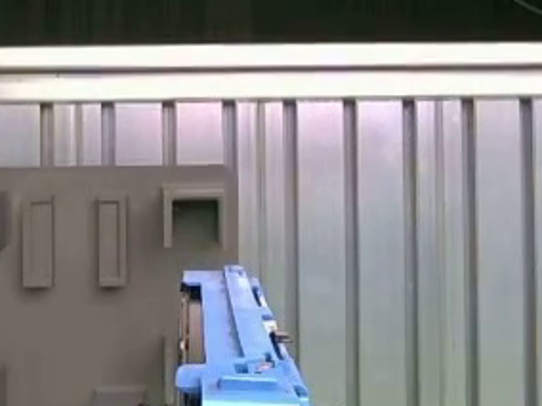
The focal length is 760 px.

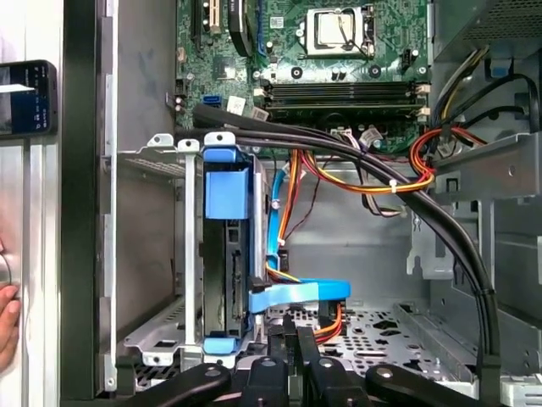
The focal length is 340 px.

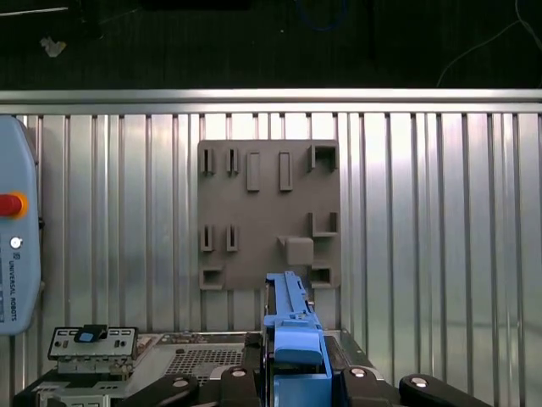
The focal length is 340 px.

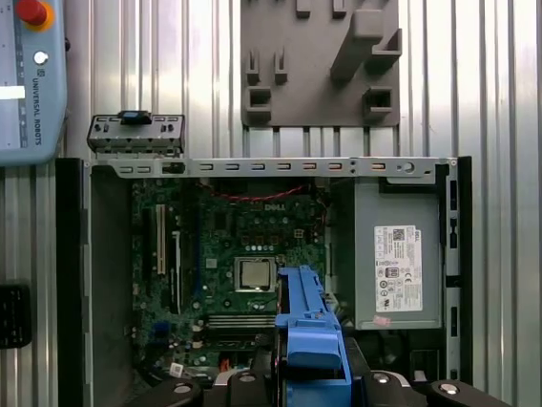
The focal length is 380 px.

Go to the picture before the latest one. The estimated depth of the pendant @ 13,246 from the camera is 44.0 cm.
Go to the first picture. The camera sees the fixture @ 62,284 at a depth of 47.7 cm.
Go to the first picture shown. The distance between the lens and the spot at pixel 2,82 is 47.0 cm.
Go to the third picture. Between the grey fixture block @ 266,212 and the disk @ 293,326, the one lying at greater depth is the grey fixture block.
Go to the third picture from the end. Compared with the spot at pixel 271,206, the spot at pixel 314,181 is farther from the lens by 7.5 cm.
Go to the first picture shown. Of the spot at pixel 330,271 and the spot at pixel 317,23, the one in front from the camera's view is the spot at pixel 330,271.
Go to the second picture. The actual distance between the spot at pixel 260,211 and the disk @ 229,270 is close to 3.8 cm.
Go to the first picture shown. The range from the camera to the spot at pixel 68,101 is 47.7 cm.
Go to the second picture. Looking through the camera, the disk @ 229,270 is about 18.8 cm away.
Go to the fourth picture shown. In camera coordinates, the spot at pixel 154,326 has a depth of 47.4 cm.
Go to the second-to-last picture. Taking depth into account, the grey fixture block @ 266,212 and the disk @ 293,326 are 34.9 cm apart.
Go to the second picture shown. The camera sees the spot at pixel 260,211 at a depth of 19.5 cm.
